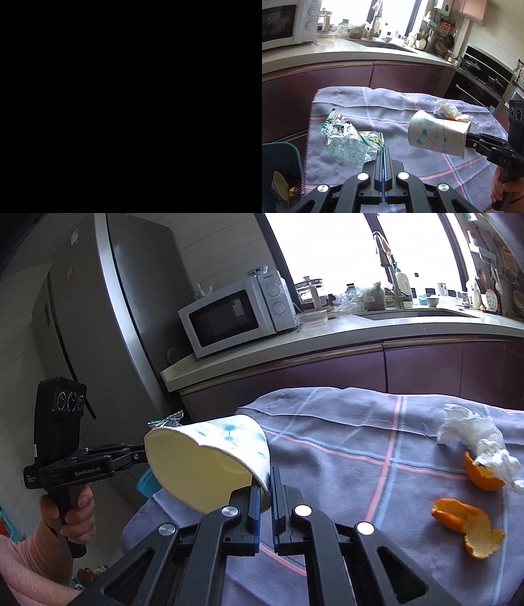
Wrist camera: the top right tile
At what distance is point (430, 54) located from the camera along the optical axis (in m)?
1.659

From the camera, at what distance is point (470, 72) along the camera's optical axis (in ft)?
5.129

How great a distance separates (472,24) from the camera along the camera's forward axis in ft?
5.196

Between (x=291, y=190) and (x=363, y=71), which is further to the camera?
(x=363, y=71)

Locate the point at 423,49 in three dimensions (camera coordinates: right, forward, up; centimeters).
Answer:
(46.0, 173.8, 84.9)

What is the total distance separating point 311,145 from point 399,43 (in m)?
1.514

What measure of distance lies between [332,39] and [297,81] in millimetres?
383

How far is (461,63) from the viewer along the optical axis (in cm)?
172.5

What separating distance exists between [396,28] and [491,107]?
5.121 ft

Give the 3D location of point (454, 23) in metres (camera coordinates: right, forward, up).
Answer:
(1.140, 1.767, 1.507)

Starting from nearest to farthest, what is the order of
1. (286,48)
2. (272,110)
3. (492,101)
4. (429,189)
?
(429,189) < (272,110) < (286,48) < (492,101)

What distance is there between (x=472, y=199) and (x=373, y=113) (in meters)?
0.315

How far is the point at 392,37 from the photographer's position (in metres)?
1.306

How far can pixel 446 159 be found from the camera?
0.881 feet

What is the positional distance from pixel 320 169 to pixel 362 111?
0.173m

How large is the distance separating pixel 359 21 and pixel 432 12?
125.8 centimetres

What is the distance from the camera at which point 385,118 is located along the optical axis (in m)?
0.313

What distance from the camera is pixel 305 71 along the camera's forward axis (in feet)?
1.289

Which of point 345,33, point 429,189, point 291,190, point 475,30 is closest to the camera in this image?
point 429,189

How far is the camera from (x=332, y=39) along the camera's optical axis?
62.1cm

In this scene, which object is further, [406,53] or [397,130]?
[406,53]

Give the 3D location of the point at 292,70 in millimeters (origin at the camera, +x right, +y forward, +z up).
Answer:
(-356, 348, 143)

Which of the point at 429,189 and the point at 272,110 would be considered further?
the point at 272,110
